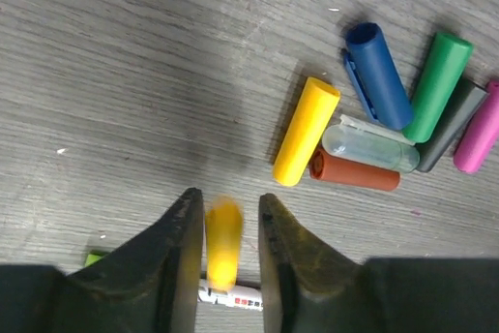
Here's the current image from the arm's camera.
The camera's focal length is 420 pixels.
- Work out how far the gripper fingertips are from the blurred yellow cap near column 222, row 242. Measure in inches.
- About 0.7 inches
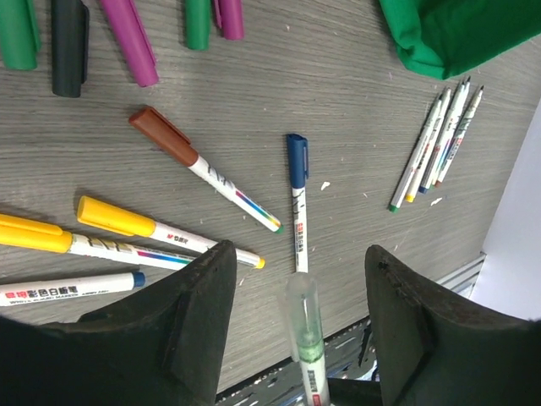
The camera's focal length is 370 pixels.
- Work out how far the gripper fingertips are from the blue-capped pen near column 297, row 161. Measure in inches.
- About 5.1 inches
